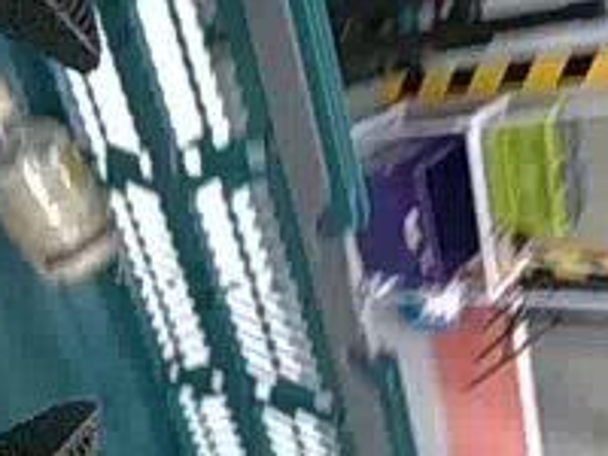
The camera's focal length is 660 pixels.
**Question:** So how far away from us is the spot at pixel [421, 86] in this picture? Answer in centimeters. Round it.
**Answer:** 221 centimeters

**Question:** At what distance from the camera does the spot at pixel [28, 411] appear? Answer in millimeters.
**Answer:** 485 millimeters

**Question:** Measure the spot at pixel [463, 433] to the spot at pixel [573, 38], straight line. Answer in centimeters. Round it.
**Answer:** 250 centimeters

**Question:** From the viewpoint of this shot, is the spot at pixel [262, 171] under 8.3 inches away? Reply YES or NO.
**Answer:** NO

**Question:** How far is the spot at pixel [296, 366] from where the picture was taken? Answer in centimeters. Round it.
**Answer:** 44 centimeters

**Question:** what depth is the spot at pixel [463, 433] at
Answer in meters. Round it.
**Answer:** 3.69 meters

